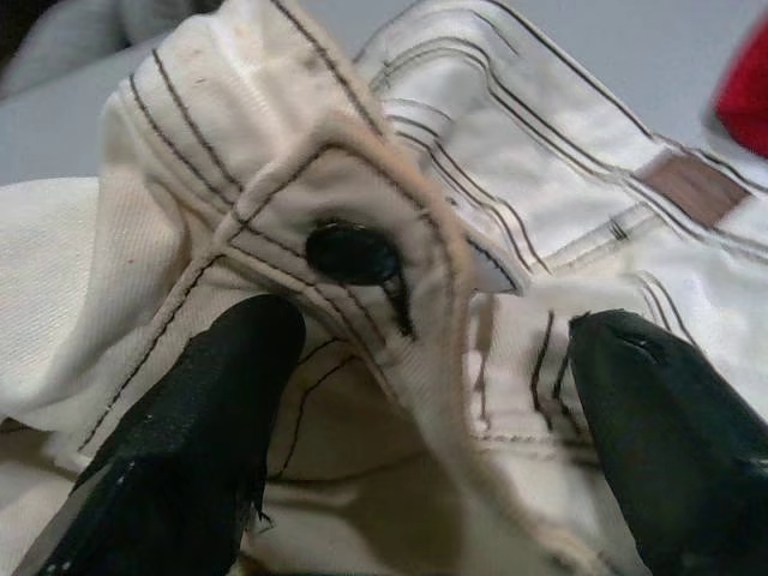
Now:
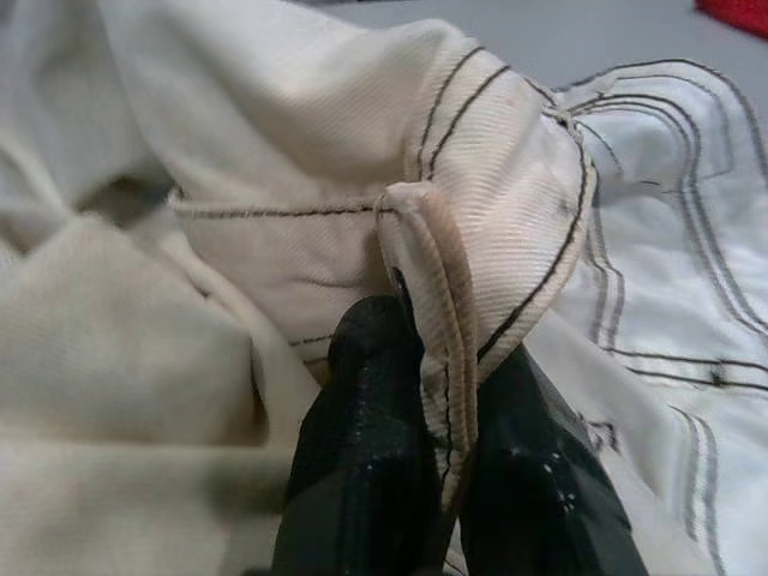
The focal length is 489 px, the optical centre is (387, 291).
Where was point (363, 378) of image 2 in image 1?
on the gripper
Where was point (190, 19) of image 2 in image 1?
out of view
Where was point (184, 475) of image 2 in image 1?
out of view
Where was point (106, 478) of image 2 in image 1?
out of view
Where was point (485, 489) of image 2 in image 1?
on the gripper
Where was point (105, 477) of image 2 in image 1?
out of view
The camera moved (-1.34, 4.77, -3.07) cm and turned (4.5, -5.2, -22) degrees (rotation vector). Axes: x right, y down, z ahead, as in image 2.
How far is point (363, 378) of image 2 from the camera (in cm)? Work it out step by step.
Match in image 1: it moves with the camera, so can't triangulate
Depth ≈ 6.1 cm
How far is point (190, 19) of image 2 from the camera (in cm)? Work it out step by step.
Match in image 1: out of view, so can't triangulate
Depth ≈ 10.0 cm
